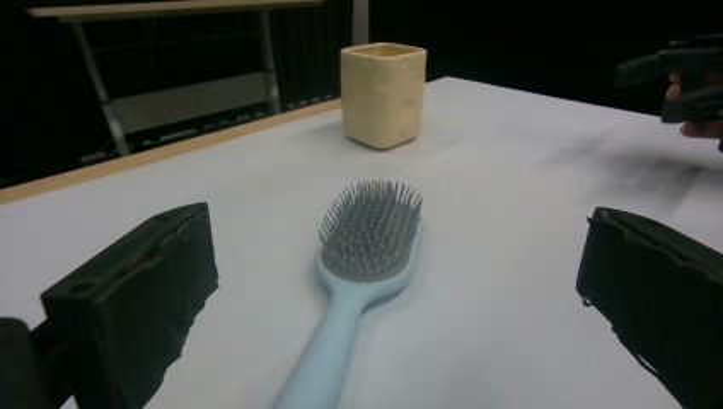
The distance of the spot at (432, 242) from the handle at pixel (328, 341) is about 0.139 metres.
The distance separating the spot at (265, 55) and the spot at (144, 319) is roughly 1.928 metres.
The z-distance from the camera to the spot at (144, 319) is 0.066 metres.
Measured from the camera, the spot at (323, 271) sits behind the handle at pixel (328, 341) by 0.054 metres.
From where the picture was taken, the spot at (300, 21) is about 2.222 metres away.
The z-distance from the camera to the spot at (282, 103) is 2.372 metres.
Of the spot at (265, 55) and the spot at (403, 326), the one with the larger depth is the spot at (265, 55).
